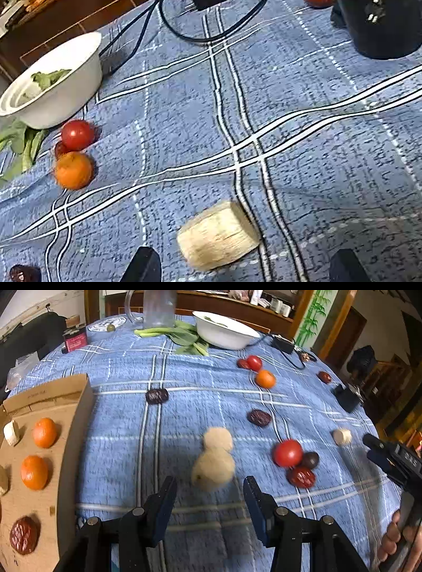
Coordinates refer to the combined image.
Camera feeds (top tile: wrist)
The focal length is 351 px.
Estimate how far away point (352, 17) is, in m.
0.206
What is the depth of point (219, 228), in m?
0.155
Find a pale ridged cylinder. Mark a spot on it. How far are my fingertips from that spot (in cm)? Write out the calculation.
Where the fingertips would meet: pixel (246, 259), depth ≈ 12.9 cm
Pale ridged cylinder: pixel (218, 237), depth ≈ 15.4 cm
Ahead = object depth - fingertip depth = 15.4 - 12.9 = 2.5 cm
Right of the fingertips ≈ -1.2 cm
Down from the fingertips ≈ -0.3 cm
Total distance = √(ahead² + right² + down²) = √(2.5² + (-1.2)² + (-0.3)²) = 2.8 cm
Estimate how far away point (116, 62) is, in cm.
39.8
